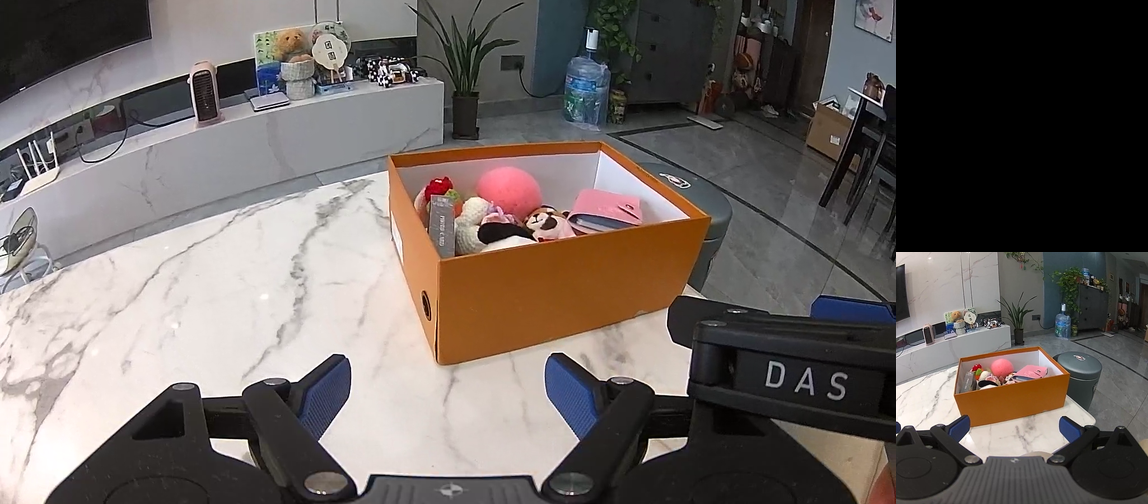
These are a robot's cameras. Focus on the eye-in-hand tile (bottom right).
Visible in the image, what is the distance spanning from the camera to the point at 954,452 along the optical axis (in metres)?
0.059

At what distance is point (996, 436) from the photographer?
0.344 meters

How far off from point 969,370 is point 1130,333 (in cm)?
445.3

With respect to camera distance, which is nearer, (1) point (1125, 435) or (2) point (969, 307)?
(1) point (1125, 435)

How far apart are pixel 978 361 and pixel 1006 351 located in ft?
0.351

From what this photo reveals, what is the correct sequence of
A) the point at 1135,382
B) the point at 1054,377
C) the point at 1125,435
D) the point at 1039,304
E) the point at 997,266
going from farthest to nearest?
the point at 1039,304, the point at 997,266, the point at 1135,382, the point at 1054,377, the point at 1125,435

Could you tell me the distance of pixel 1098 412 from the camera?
921 millimetres

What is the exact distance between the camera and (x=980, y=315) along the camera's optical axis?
177.3cm

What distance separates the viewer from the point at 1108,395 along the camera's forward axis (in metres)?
1.077

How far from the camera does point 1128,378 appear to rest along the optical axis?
127.1cm

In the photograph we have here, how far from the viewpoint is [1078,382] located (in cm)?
65.7

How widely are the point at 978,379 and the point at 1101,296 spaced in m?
3.188

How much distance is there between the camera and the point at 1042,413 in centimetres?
40.9

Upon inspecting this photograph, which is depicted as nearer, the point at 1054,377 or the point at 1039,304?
the point at 1054,377

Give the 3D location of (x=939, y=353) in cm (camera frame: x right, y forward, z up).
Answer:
(-94.4, 145.9, 29.2)

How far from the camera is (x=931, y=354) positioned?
55.52 inches

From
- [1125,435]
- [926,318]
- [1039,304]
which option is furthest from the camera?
[1039,304]

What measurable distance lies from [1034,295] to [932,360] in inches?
69.71

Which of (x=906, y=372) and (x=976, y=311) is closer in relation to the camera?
(x=906, y=372)

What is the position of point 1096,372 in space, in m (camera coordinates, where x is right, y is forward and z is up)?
(0.361, 0.638, 0.029)

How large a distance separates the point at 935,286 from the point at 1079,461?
6.475 ft

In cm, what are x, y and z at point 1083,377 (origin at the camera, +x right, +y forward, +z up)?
(28.7, 63.7, 0.6)

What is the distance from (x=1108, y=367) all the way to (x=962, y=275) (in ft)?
6.880
